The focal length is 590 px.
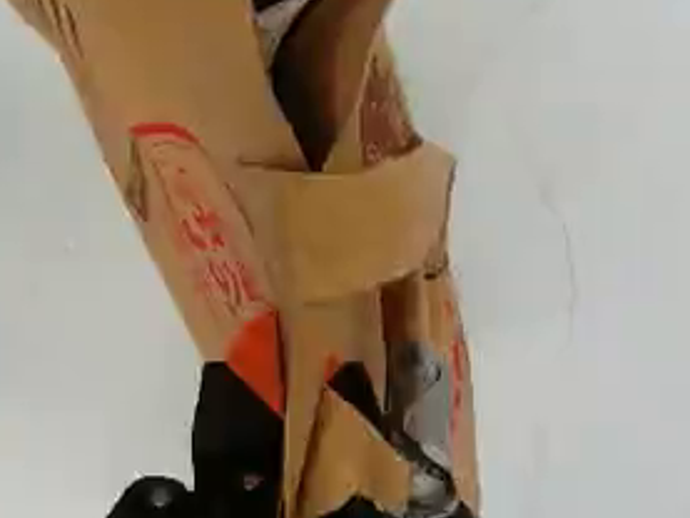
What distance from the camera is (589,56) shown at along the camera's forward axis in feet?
1.433

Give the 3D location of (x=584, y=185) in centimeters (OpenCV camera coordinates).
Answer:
(17.6, -5.4, 46.2)

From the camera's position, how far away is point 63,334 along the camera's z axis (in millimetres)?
476

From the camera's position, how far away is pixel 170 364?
486 mm

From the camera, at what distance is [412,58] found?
1.413ft

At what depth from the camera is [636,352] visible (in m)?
0.499

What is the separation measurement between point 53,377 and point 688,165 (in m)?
0.530

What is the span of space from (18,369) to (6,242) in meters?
0.112

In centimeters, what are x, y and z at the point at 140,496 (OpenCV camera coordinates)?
(-4.3, 5.0, 12.1)

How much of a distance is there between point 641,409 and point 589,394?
0.149 feet

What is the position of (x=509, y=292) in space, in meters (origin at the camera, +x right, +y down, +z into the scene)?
(0.126, 0.027, 0.481)

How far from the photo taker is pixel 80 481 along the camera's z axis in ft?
1.682

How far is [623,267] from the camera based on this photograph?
1.575 ft

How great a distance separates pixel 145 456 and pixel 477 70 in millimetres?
416

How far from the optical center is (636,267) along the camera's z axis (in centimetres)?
48.1

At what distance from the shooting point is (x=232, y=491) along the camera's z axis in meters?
0.124

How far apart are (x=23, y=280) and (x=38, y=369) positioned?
3.15 inches

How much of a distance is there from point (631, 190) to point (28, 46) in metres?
0.462
